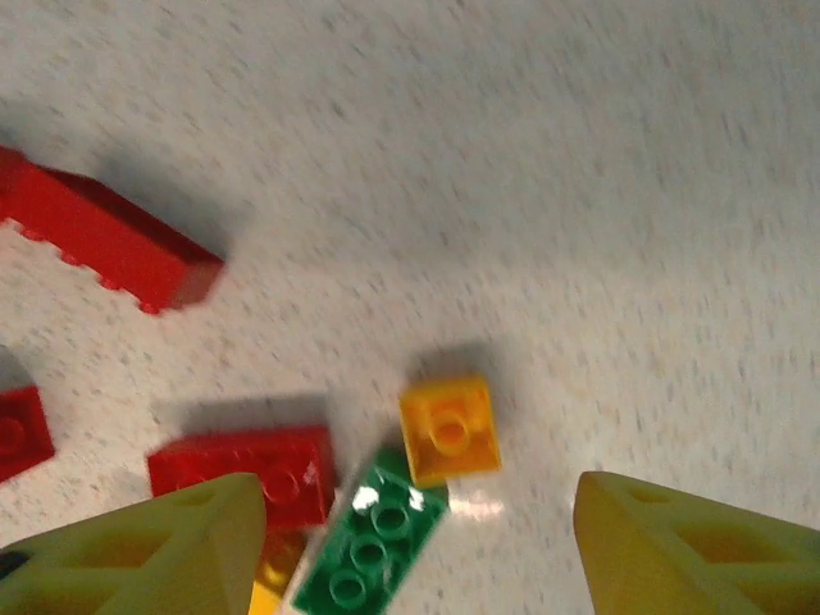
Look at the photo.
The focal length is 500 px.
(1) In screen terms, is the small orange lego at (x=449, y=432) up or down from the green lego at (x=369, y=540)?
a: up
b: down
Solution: a: up
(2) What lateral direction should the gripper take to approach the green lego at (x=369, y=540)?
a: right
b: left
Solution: b: left
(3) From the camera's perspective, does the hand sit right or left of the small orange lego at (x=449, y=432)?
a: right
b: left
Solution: b: left
